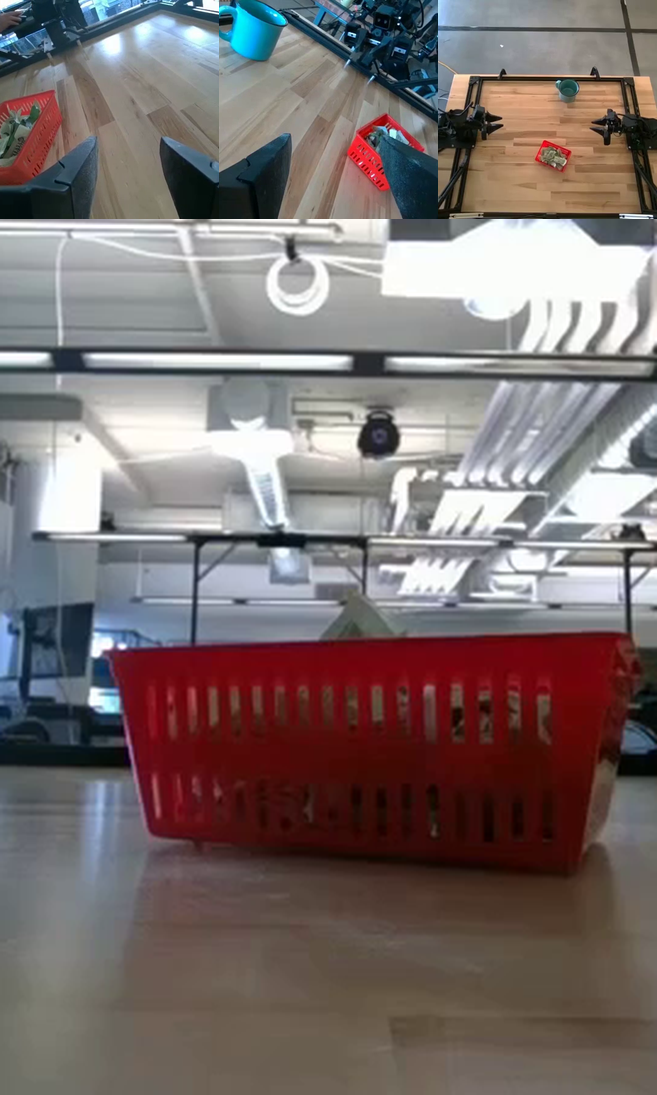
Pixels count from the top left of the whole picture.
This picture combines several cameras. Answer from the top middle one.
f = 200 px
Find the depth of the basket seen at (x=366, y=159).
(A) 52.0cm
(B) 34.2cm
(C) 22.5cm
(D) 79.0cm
B

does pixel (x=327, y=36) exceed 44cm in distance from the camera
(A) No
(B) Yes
B

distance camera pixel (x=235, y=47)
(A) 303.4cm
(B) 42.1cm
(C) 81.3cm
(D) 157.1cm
B

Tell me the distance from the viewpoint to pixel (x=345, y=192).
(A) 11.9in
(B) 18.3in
A

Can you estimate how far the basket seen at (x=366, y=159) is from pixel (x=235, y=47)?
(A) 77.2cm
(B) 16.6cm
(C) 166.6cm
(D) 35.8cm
D

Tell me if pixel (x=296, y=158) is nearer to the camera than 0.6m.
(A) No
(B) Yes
B

